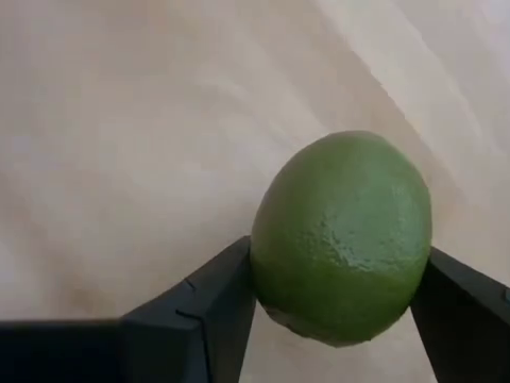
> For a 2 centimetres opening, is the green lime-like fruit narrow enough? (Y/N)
N
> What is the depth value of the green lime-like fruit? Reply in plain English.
Estimated at 7.8 centimetres.
